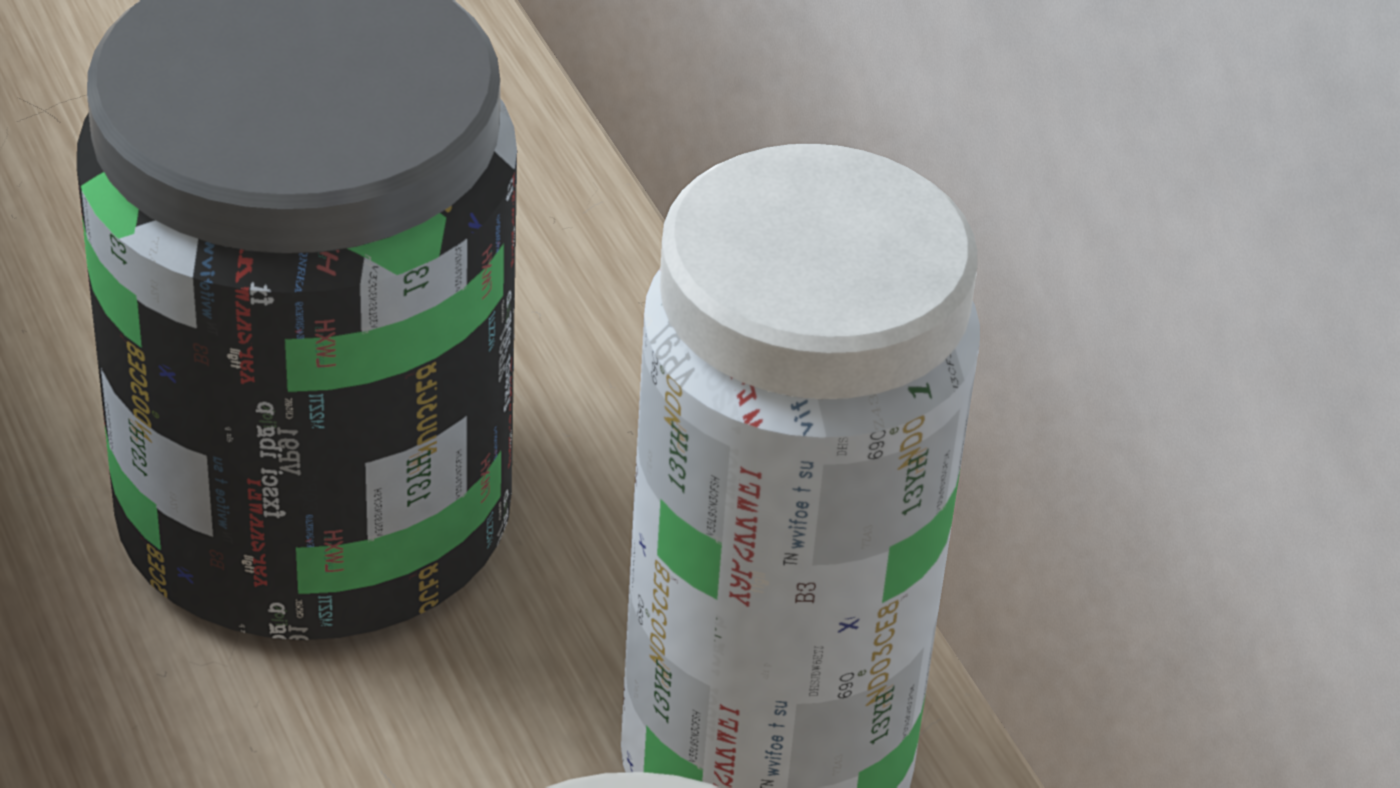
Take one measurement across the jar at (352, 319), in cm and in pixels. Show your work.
Physical size ≈ 8.6 cm
Opposite edges: (93, 319), (514, 319)
Size in the image = 514 - 93 = 421 px
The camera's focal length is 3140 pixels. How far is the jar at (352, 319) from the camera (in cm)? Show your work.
Distance = focal length × physical size / size in the image = 3140 × 8.6 / 421 = 64.1 cm
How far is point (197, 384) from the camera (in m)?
0.627
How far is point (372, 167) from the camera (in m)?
0.602
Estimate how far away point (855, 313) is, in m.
0.547
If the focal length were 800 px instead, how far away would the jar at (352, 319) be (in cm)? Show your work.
Distance = focal length × physical size / size in the image = 800 × 8.6 / 421 = 16.3 cm
